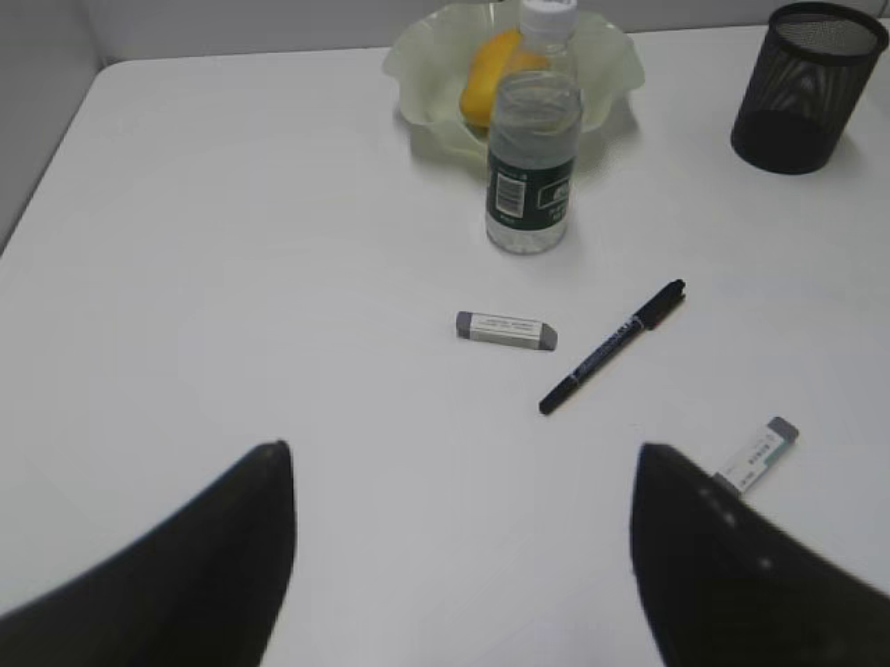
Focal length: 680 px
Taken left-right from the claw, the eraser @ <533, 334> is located 5.1 cm right.
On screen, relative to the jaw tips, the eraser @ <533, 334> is higher.
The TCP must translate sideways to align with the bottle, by 5.0 cm right.
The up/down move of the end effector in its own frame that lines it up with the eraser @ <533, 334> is 9.5 cm down.
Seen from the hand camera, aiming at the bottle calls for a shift up.
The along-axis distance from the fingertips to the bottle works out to 32.6 cm.
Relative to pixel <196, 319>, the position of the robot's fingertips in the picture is lower.
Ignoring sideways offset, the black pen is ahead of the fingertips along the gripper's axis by 31.2 cm.
